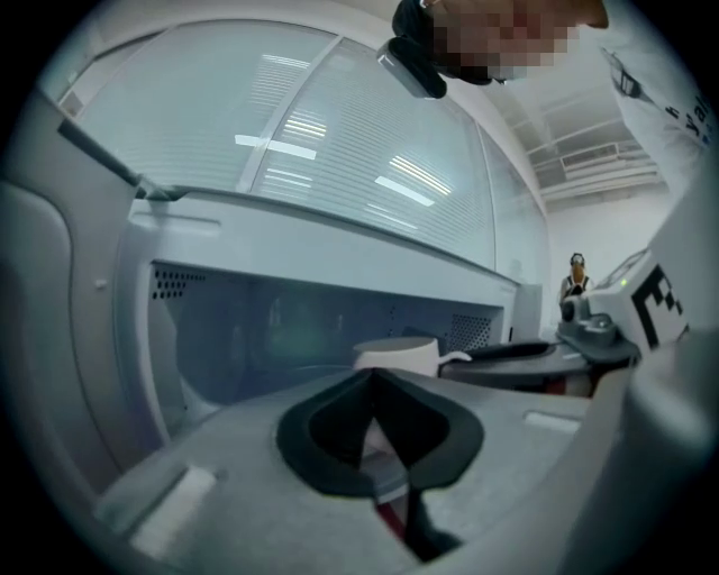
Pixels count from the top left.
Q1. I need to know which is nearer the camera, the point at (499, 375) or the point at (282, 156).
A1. The point at (499, 375)

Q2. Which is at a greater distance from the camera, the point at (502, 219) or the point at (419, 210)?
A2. The point at (502, 219)

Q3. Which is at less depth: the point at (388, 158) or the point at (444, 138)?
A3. The point at (388, 158)

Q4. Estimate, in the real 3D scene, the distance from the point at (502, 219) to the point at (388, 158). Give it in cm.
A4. About 104.2 centimetres

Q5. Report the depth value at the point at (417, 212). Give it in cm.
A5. About 55.4 centimetres

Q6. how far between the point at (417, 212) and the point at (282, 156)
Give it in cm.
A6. About 45.2 centimetres

